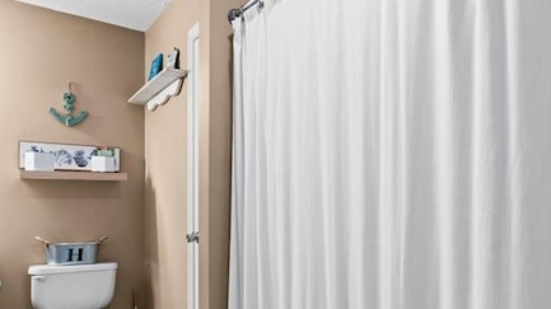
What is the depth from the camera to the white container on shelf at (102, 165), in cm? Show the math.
Edge pixels: (89, 164), (117, 165)
Physical size parallel to the image plane ≈ 21.8 cm
Size in pixels = √((117 - 89)² + (165 - 164)²) = 28 px
Focal length ≈ 390 px
Depth = focal length · physical size / size in pixels = 390 · 21.8 / 28 = 303.6 cm
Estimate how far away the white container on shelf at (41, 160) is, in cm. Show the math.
Edge pixels: (23, 160), (55, 161)
Physical size parallel to the image plane ≈ 22.3 cm
Size in pixels = √((55 - 23)² + (161 - 160)²) = 32 px
Depth = focal length · physical size / size in pixels = 390 · 22.3 / 32 = 271.8 cm
